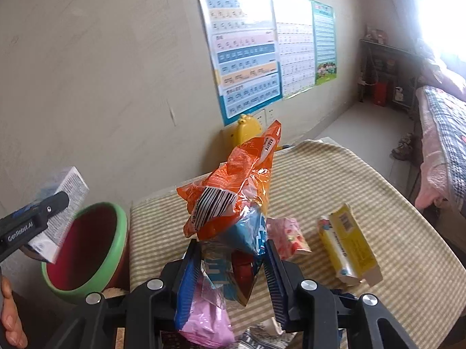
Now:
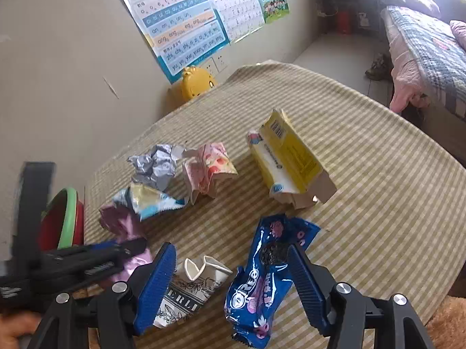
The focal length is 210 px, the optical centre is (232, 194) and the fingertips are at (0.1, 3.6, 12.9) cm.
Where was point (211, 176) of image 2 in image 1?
[295, 251]
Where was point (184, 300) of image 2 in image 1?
out of view
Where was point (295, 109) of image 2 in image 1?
[351, 200]
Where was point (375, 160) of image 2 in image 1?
[403, 255]
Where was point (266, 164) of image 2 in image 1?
[335, 250]
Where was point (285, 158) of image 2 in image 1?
[348, 247]
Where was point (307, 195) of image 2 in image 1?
[360, 279]
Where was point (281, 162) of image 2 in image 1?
[346, 250]
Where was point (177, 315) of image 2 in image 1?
out of view
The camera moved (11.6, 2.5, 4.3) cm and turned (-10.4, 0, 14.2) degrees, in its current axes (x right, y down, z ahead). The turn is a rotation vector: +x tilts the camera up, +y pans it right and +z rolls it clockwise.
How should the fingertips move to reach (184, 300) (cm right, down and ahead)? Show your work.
Same point in image 1: out of view, so can't triangulate
Estimated depth ≈ 17.1 cm
Right of the camera ≈ -4.3 cm
Down from the camera ≈ 9.7 cm
Offset = (right, down, depth) − fingertips = (-4.3, 9.7, 17.1) − (0.1, 3.6, 12.9) = (-4.4, 6.1, 4.2) cm
Is that point where the fingertips would close? no
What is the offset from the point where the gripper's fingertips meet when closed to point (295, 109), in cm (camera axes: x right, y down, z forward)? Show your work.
Same point in image 1: (351, 200)
Lens distortion: too large to triangulate
Estimated depth ≈ 30.4 cm
Right of the camera ≈ 10.2 cm
Down from the camera ≈ -13.6 cm
Offset = (right, down, depth) − fingertips = (10.2, -13.6, 30.4) − (0.1, 3.6, 12.9) = (10.1, -17.2, 17.5) cm
Is that point where the fingertips would close? no
